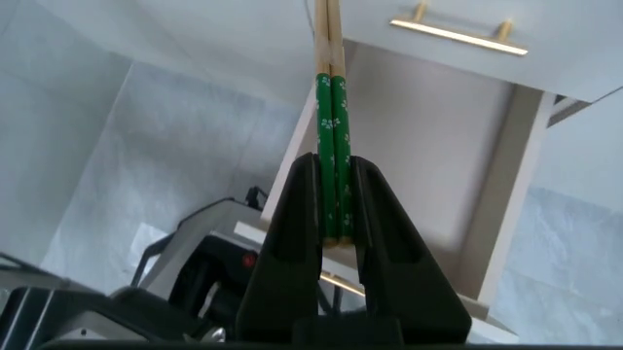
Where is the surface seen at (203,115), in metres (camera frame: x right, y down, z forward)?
(-0.379, -0.211, 1.133)

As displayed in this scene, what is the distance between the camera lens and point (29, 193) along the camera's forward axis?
102.9 centimetres

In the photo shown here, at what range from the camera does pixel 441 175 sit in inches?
23.38

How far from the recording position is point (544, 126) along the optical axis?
1.517 feet

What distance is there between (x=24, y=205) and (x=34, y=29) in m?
0.553

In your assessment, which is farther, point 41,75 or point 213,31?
point 41,75

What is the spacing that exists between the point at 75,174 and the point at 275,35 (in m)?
1.034

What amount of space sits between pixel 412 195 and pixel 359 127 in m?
0.168

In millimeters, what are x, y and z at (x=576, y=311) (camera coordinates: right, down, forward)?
(722, 373, 856)

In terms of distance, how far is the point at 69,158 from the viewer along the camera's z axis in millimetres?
1111

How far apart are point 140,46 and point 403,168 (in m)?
0.791

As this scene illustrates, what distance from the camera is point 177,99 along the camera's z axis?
1.157 m

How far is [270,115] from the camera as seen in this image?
109.1 centimetres

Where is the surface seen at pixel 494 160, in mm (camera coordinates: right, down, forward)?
(327, -24, 562)

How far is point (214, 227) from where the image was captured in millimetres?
788

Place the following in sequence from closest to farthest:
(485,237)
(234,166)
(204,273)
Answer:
1. (485,237)
2. (204,273)
3. (234,166)

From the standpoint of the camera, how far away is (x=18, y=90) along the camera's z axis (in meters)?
0.892

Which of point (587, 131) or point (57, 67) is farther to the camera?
point (57, 67)

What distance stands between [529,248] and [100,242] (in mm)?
1411

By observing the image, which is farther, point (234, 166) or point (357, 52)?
point (234, 166)

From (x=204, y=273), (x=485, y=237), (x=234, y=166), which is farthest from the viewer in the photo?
(x=234, y=166)

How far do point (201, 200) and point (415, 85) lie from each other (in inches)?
31.58

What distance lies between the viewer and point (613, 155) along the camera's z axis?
0.556 metres
